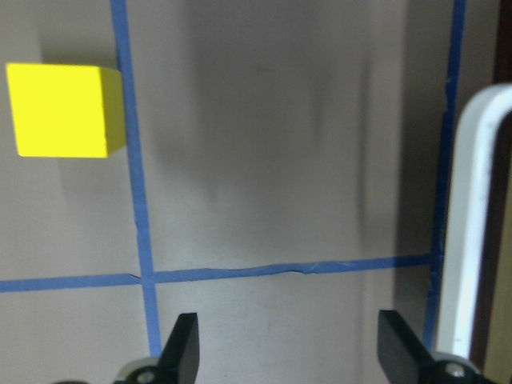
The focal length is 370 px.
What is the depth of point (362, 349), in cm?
33.6
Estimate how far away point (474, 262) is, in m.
0.145
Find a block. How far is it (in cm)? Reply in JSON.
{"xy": [66, 107], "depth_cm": 21.0}
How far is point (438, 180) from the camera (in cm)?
30.4
